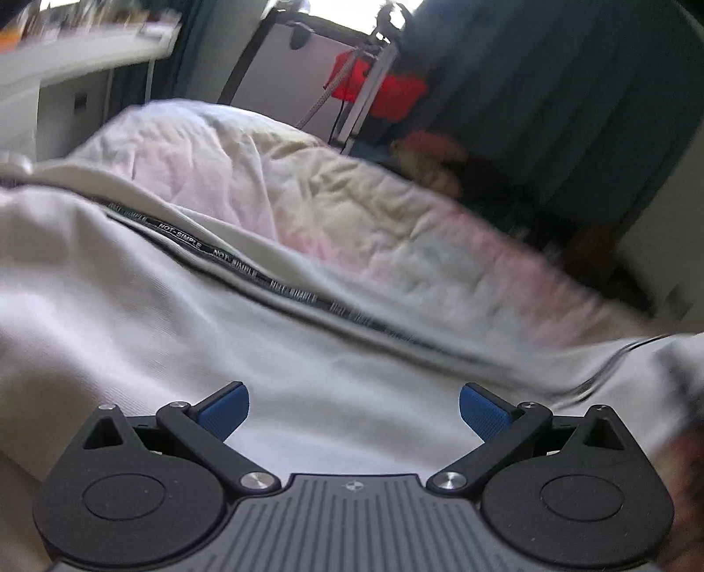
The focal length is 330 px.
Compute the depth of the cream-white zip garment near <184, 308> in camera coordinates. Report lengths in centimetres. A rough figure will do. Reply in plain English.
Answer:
The camera sees the cream-white zip garment near <184, 308> at a depth of 20 centimetres.
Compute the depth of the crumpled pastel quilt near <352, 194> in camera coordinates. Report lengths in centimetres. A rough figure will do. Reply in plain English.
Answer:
The camera sees the crumpled pastel quilt near <352, 194> at a depth of 48 centimetres.
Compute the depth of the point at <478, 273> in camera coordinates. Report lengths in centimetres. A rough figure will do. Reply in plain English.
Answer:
The camera sees the point at <478, 273> at a depth of 52 centimetres.
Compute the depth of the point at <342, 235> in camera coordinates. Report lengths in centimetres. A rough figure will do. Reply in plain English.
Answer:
The camera sees the point at <342, 235> at a depth of 41 centimetres.
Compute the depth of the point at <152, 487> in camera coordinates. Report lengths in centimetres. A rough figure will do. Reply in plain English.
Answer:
The camera sees the point at <152, 487> at a depth of 5 centimetres.
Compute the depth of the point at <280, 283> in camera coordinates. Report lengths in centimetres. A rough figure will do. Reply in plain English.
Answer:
The camera sees the point at <280, 283> at a depth of 27 centimetres.
